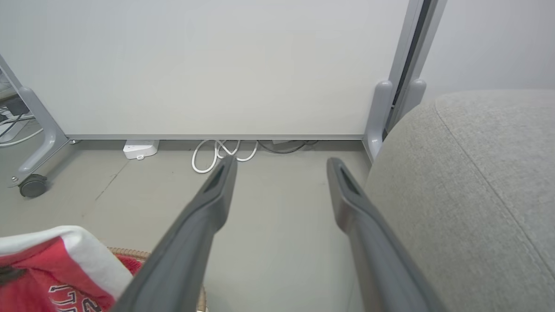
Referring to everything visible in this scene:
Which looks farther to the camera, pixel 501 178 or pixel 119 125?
pixel 119 125

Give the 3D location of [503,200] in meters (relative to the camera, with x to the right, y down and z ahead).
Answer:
(0.172, 0.034, 0.163)

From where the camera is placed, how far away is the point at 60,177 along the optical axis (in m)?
0.68

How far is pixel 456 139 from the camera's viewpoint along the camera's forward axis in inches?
8.76

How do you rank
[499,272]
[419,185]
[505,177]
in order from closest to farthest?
[499,272]
[505,177]
[419,185]

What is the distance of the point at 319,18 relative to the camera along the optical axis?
1.476 feet

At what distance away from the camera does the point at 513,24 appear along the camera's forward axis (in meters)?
0.43

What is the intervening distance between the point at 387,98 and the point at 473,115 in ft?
1.11

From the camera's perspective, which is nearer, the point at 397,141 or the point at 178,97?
the point at 397,141

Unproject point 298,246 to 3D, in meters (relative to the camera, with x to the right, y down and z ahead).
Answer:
(0.046, 0.194, 0.492)

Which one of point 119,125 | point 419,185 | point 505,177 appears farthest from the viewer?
point 119,125

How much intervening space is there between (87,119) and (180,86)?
0.33 meters

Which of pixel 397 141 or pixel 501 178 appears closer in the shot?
pixel 501 178

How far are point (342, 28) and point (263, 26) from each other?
0.16 metres

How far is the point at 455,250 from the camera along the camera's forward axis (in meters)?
0.18

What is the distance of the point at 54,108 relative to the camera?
2.084 feet

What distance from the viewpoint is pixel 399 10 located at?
430 mm

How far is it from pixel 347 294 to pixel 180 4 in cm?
64.8

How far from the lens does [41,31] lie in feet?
1.62

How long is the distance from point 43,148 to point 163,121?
0.37 meters

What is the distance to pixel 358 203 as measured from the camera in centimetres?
7.7

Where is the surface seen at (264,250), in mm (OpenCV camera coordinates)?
(-27, 200, 489)

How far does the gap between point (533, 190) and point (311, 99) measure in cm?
46.4
